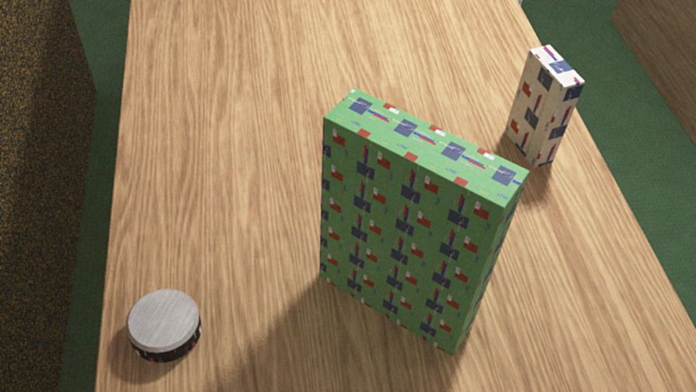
### what depth is the box located at x=543, y=105 at
Answer in a sentence.
Seen from the camera, the box located at x=543, y=105 lies at a depth of 95.9 cm.

### how far apart the box located at x=543, y=105 and the can located at x=163, y=325
Answer in a sentence.
Between the box located at x=543, y=105 and the can located at x=163, y=325, the distance is 59.4 cm.

### Guess how far the can located at x=163, y=325 is from the lens. Answer in a sentence.
The can located at x=163, y=325 lies at roughly 78.6 cm from the camera.

### What's the camera's distance to the point at x=81, y=369? Answer in a sentence.
Measured from the camera, the point at x=81, y=369 is 161.1 cm away.

### So is the point at x=466, y=266 further from the camera than 140 cm, would you say? Return a boolean.
False

### Does the point at x=536, y=217 appear closer to the camera than the point at x=332, y=250 in this picture? Return a boolean.
False

### What distance is the point at x=342, y=152 from the camera at? Answer in a sentence.
Along the camera's viewing axis, the point at x=342, y=152 is 68.3 cm out.

### The point at x=546, y=162 — depth? Answer in a sentence.
Seen from the camera, the point at x=546, y=162 lies at a depth of 102.9 cm.

